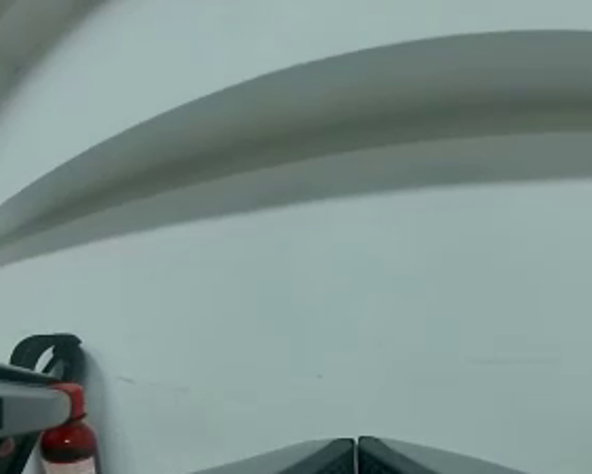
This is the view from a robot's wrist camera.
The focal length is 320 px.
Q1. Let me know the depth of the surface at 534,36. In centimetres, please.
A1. About 34.0 cm.

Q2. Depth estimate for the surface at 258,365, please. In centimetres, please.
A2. About 49.5 cm.

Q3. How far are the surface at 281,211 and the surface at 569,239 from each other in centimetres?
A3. About 47.6 cm.

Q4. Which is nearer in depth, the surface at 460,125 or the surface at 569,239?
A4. The surface at 569,239.

